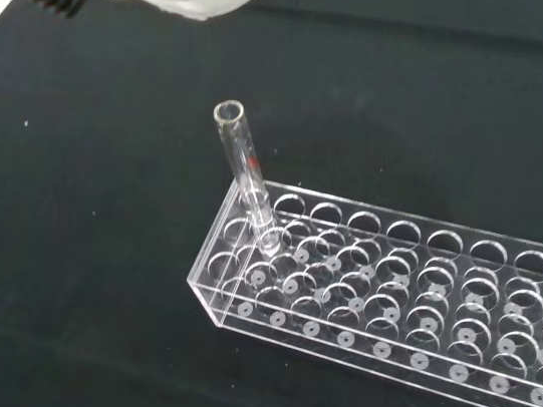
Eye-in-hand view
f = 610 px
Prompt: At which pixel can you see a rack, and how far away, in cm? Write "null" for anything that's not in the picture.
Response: [416, 310], 40.0 centimeters

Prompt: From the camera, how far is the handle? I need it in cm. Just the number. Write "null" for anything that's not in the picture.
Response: null

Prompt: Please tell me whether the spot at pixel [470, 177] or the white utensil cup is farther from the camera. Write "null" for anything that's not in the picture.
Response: null

